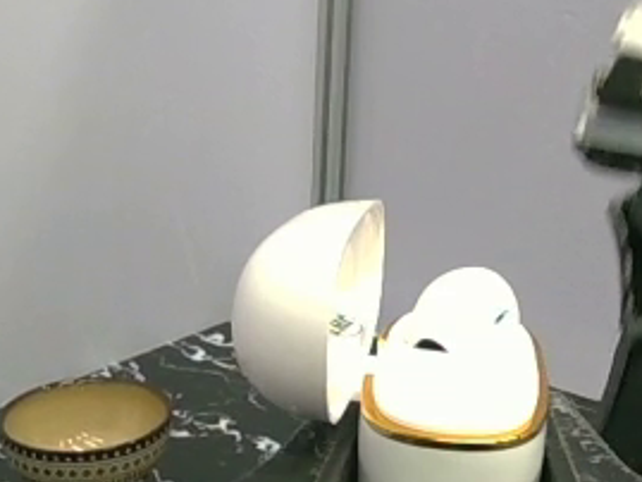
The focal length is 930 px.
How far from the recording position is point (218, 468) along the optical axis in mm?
702

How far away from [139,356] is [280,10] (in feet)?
1.197

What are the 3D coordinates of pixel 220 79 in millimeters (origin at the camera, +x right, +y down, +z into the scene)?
(-91, -151, 909)

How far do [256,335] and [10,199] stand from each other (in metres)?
0.686

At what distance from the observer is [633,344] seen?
0.275 m

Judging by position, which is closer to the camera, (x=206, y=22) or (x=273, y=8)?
(x=206, y=22)

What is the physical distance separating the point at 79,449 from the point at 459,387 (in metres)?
0.539

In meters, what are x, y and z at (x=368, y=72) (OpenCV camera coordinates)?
(0.052, -0.176, 0.995)

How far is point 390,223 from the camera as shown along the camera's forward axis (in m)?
1.014

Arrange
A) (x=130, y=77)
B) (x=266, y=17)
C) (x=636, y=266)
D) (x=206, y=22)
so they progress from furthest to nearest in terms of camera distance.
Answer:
(x=266, y=17) → (x=206, y=22) → (x=130, y=77) → (x=636, y=266)

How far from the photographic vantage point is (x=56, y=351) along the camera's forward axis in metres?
0.827

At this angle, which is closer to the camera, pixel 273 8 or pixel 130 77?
pixel 130 77

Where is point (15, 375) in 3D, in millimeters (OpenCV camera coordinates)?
(-247, 112, 799)

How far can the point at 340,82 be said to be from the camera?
100.9cm

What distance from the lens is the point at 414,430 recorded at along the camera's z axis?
0.102m

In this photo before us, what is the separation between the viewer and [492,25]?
896 millimetres

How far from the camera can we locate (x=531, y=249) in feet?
2.995

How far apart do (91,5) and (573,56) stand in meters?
0.419

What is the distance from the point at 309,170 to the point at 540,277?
287 millimetres

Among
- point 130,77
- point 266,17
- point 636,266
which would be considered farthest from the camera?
point 266,17

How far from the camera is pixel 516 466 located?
10.2 cm

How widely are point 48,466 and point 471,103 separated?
0.531m
